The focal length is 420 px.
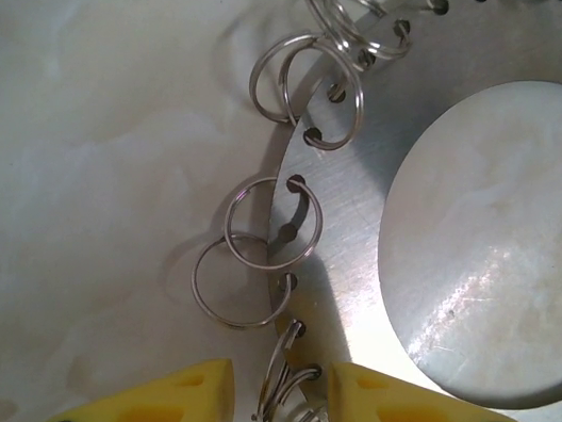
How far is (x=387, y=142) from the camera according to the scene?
0.104 m

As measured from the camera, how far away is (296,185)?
3.87 inches

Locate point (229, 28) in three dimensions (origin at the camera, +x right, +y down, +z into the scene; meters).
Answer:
(-0.012, -0.042, 0.097)

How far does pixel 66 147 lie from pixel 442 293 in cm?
9.8

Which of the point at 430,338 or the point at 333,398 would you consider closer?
the point at 333,398

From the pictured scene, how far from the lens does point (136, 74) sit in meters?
0.094

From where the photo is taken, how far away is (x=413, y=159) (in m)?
0.106

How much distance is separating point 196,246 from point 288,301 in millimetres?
25

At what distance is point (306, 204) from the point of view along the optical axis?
0.100 m

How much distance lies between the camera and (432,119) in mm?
105

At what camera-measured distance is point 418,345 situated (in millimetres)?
108

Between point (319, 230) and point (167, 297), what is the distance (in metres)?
0.039

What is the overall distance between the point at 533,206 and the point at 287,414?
0.277ft

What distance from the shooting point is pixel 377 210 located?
0.103m

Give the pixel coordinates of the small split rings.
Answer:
(291,390)

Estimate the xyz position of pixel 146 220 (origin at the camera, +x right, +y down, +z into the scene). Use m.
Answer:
(-0.031, 0.002, 0.096)

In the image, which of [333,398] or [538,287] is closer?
[333,398]
